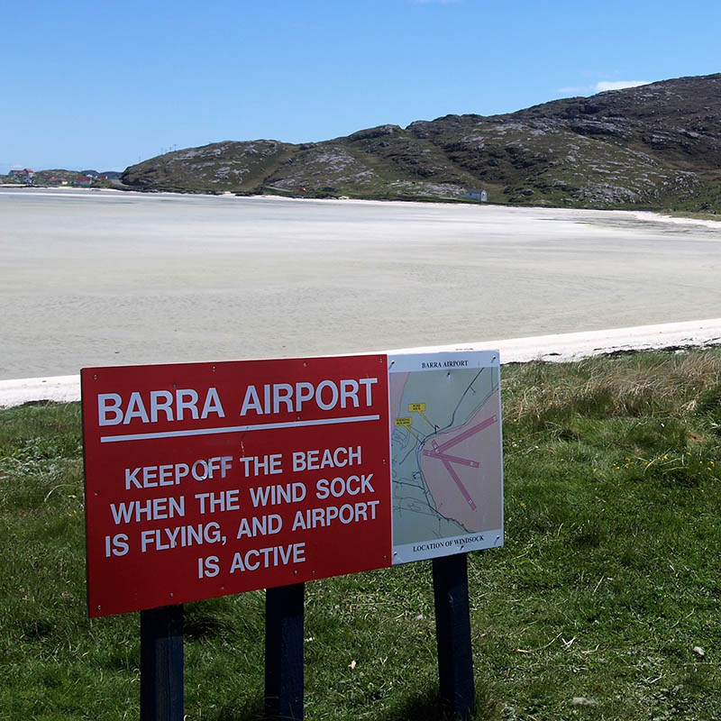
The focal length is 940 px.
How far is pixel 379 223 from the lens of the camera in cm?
4691

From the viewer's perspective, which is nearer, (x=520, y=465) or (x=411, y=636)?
(x=411, y=636)

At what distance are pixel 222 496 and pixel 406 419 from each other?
63cm

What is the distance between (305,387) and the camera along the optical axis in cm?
270

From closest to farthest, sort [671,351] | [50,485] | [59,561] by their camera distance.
1. [59,561]
2. [50,485]
3. [671,351]

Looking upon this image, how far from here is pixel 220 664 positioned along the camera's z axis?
3.49 metres

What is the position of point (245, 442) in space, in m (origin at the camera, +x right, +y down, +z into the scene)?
(-0.32, 0.23, 2.61)

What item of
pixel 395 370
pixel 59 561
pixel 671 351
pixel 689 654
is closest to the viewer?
pixel 395 370

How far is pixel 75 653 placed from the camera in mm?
3518

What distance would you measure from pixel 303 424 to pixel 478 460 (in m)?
0.65

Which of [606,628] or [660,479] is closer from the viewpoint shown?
[606,628]

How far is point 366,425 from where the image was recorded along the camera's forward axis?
2.81m

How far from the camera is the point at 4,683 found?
10.8ft

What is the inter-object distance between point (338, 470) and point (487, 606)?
1.51 meters

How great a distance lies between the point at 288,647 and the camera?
2.73 m

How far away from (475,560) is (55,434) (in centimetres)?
327

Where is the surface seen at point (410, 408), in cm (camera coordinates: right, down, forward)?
(15, 15, 289)

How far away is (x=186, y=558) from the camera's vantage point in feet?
8.36

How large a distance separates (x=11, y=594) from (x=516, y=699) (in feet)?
6.89

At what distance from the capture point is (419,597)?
13.4ft

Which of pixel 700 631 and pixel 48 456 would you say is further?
pixel 48 456

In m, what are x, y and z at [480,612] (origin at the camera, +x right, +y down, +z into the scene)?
(0.50, 1.05, 3.90)

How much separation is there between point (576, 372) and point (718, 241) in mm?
30052
